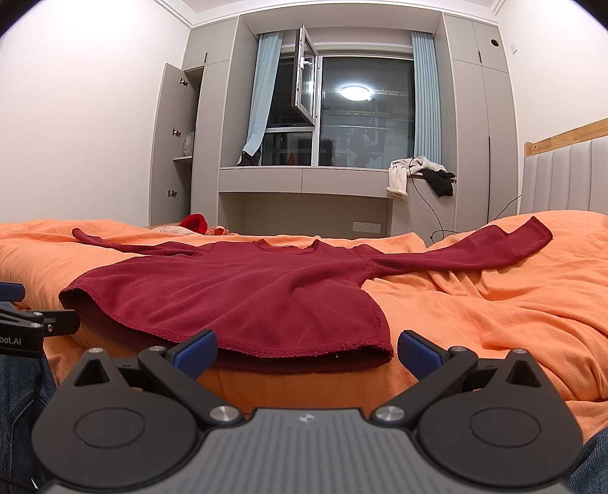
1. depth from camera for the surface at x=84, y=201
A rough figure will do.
I'd say 1.4 m.
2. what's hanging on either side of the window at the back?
Curtains
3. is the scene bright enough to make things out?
Yes, the room is brightly lit and objects are easy to see.
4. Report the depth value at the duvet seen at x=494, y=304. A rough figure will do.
About 0.3 m from the camera.
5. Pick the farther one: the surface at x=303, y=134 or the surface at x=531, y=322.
The surface at x=303, y=134 is farther.
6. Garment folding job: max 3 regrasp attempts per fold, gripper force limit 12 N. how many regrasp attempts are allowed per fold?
Up to 3 regrasp attempts are allowed per fold.
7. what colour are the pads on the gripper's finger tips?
Dark blue
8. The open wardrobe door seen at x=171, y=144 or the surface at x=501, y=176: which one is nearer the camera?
The closer one is the surface at x=501, y=176.
